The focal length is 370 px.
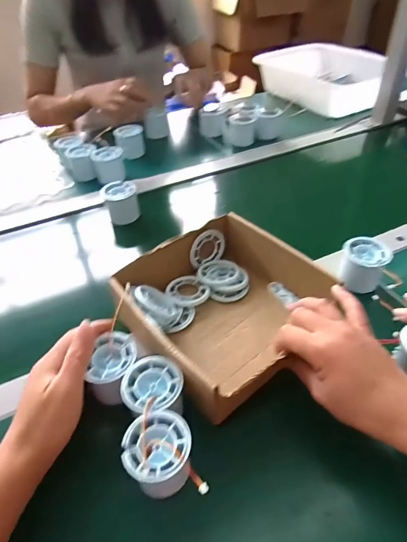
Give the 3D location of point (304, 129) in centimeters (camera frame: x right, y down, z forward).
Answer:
(24.9, -34.8, 91.6)

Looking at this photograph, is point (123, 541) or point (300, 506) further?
point (300, 506)

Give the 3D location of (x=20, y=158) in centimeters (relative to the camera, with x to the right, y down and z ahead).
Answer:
(-39.7, -24.6, 81.2)

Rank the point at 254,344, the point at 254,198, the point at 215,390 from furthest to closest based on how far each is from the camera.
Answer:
the point at 254,198 → the point at 254,344 → the point at 215,390

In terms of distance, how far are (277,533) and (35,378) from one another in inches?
11.30

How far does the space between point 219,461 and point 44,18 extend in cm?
95.6

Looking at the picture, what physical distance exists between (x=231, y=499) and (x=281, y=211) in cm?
89.2

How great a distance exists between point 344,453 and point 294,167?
833 mm

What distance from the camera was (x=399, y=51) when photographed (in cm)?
77.5

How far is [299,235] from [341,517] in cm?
87.1

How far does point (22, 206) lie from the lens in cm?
68.6

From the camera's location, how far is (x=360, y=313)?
1.188 feet

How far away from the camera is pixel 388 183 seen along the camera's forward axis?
950 millimetres

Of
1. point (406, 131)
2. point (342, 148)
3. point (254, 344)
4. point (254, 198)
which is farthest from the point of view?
point (254, 198)

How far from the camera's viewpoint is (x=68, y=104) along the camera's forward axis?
83.3 centimetres

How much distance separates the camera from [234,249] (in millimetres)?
523

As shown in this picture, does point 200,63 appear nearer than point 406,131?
No

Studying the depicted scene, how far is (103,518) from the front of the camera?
1.125ft

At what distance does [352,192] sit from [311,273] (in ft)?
2.254

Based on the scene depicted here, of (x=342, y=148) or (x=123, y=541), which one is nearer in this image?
(x=123, y=541)

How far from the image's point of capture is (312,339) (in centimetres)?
32.8

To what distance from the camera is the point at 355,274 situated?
471mm

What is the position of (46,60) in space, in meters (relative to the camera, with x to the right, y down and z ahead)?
(-0.370, -0.497, 0.883)
